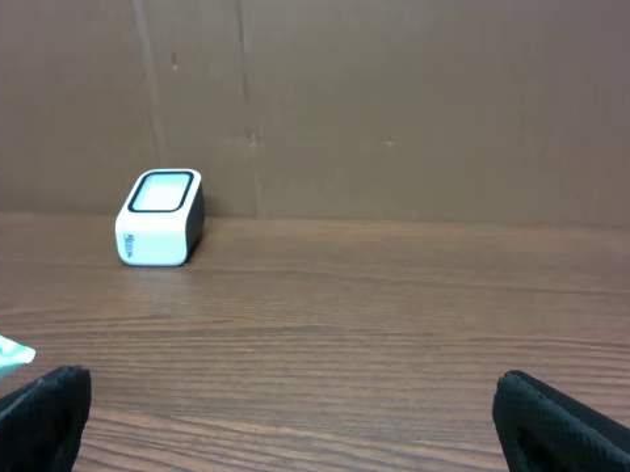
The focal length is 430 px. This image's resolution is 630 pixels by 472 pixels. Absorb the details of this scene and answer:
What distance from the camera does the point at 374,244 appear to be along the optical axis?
0.568 metres

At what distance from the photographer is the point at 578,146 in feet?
1.827

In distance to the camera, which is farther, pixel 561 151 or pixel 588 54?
pixel 561 151

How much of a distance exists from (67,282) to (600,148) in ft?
2.230

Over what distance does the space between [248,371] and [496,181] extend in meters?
0.425

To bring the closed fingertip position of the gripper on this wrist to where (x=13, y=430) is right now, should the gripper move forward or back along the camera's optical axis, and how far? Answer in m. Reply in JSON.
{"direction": "back", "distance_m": 0.026}

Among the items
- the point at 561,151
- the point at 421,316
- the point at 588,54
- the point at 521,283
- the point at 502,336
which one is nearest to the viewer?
the point at 502,336

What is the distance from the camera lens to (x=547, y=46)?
0.513 metres

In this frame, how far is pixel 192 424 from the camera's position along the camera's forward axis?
0.306 meters

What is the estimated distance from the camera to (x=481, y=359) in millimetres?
369

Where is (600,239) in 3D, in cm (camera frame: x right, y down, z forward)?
(37.0, 0.4, 56.9)

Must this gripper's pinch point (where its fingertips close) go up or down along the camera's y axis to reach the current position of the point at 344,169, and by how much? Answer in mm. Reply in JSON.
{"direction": "up", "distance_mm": 128}

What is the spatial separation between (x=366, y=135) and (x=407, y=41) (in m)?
0.125

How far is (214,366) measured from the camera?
1.187 ft

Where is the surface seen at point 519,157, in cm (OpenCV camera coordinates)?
(26.8, -10.3, 57.2)

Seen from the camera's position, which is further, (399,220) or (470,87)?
(399,220)

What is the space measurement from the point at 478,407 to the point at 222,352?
0.213 m

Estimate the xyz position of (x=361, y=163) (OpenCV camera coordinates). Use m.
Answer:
(0.064, -0.102, 0.601)

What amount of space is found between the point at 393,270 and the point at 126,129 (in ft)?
1.445

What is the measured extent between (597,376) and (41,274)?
589 mm

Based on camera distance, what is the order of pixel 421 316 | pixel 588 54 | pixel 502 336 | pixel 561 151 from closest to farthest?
pixel 502 336 < pixel 421 316 < pixel 588 54 < pixel 561 151

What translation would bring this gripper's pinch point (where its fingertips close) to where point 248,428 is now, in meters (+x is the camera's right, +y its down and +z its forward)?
(-0.043, 0.104, 0.209)

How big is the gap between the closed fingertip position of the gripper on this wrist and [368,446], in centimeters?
22.7

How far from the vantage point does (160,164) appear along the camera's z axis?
64.1 cm

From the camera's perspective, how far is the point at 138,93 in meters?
0.598

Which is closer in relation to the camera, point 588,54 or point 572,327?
point 572,327

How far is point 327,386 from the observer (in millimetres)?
341
